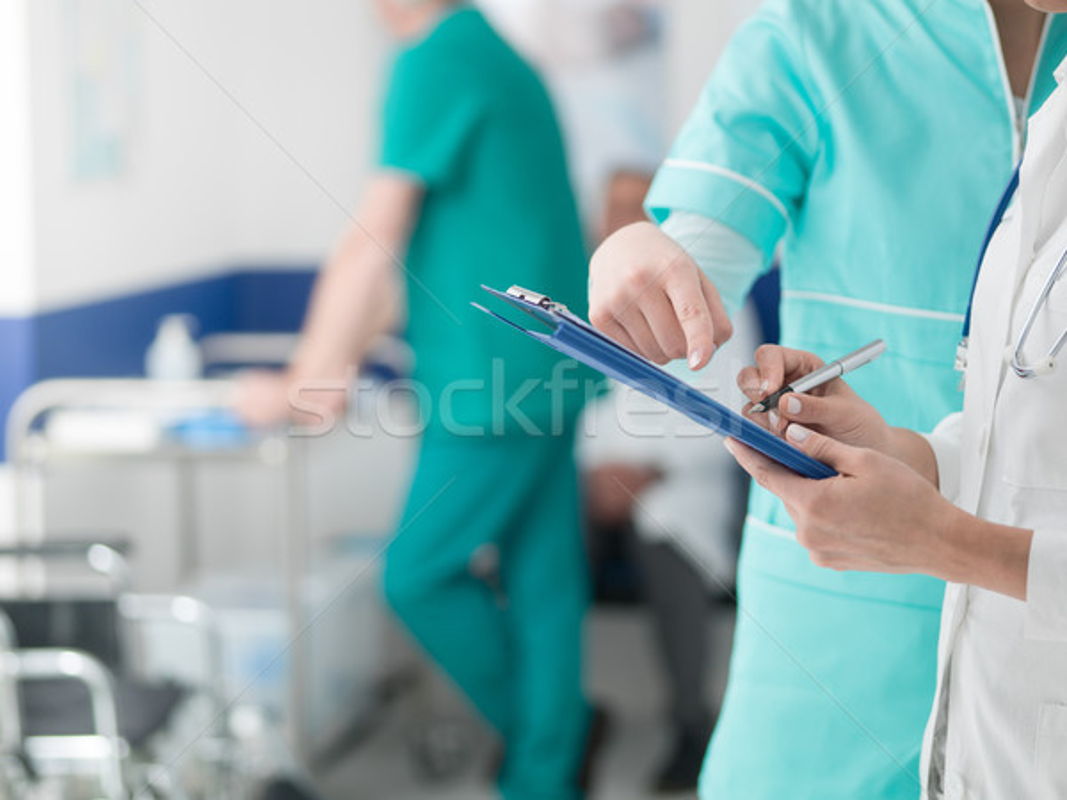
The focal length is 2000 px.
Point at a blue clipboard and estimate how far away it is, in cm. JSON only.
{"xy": [646, 376], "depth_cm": 142.7}
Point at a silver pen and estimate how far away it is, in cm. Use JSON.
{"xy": [824, 374], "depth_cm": 155.9}
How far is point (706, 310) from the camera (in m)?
1.573
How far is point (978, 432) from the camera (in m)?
1.592
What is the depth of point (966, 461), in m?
1.618
